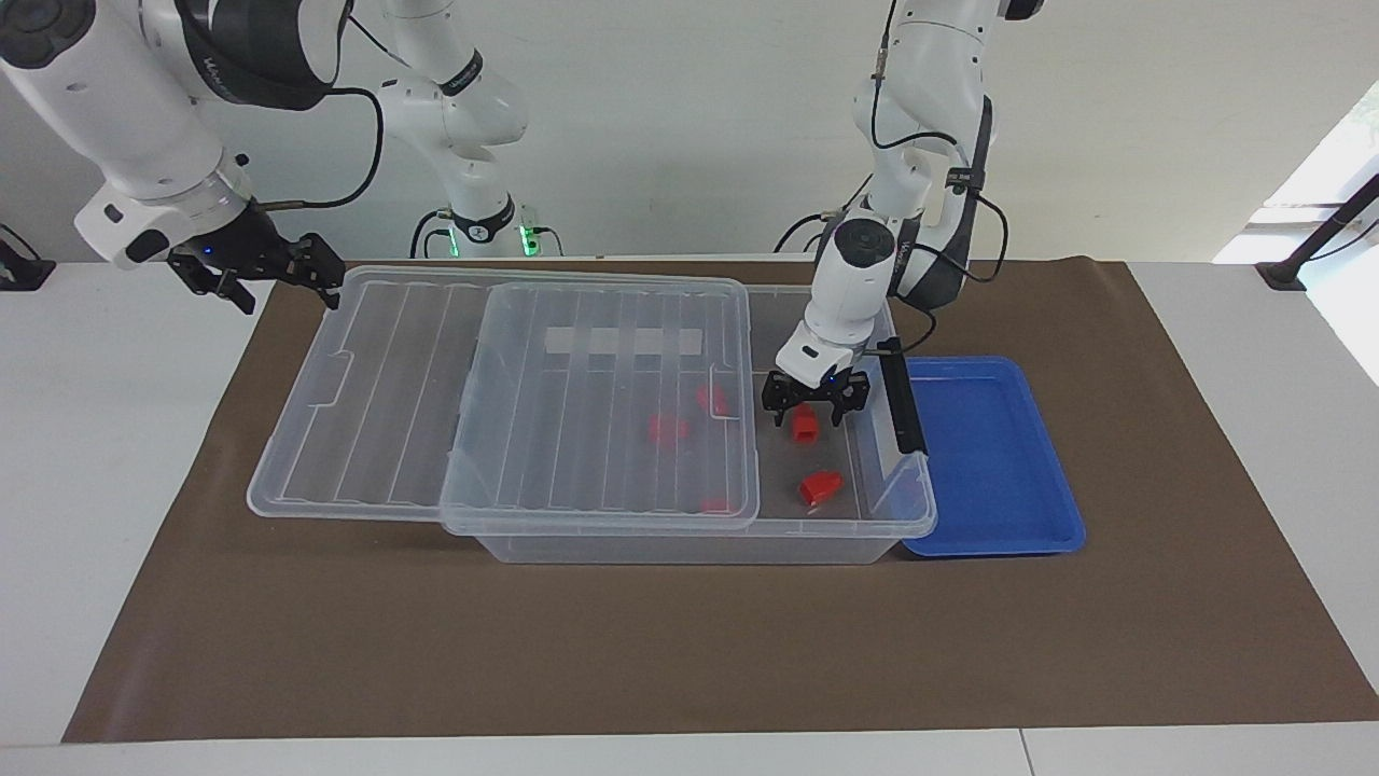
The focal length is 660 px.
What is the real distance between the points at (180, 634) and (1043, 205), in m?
2.218
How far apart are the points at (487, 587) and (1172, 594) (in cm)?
92.6
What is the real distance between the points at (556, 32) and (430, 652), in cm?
132.3
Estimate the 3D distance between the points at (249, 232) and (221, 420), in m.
0.555
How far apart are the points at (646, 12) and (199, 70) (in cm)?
117.0
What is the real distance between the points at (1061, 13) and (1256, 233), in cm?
113.5
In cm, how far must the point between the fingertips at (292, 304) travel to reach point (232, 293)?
5.7
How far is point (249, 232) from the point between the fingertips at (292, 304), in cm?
14.9
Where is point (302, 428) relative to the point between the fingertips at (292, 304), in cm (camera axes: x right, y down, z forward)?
-2.6, 14.3, 6.4
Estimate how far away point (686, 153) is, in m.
1.779
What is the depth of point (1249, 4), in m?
1.523
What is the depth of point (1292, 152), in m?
1.848
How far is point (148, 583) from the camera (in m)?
0.873
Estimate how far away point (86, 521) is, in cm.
92.1
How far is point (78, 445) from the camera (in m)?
0.992
